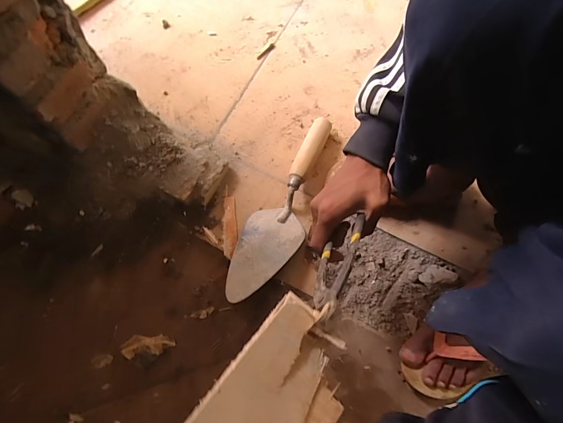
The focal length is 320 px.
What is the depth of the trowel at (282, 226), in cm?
49.9
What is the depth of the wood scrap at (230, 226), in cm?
51.6
